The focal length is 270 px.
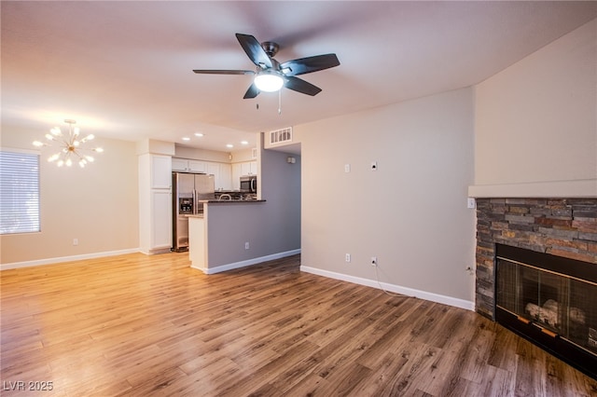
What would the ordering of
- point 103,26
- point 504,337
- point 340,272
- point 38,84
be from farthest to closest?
point 340,272, point 38,84, point 504,337, point 103,26

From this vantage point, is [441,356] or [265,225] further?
[265,225]

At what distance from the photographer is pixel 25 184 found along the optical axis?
194 inches

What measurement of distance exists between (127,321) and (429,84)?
4.07 meters

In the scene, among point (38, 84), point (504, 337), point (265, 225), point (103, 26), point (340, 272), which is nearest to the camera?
point (103, 26)

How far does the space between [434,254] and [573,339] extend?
134 centimetres

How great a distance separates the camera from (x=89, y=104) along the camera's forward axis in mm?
3621

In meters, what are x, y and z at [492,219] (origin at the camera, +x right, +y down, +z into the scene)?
(1.99, 0.22, 2.73)

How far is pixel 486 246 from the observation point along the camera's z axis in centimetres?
279

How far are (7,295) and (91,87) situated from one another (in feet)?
9.71

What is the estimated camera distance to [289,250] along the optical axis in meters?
5.78

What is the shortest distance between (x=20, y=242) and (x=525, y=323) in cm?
747

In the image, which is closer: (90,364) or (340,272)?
(90,364)

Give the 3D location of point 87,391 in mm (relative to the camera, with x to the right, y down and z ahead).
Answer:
(-1385, 1268, 1746)

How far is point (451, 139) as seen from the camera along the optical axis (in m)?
3.07

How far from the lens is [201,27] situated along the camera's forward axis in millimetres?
1929

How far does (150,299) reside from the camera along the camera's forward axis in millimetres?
3355

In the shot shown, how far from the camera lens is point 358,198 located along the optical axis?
3863 mm

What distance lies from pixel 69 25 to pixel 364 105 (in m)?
3.04

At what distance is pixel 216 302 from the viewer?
324cm

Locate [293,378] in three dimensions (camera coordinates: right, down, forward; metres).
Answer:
(-0.04, 1.26, 1.87)

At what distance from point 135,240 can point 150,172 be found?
5.52ft

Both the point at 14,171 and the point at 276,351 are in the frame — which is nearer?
the point at 276,351
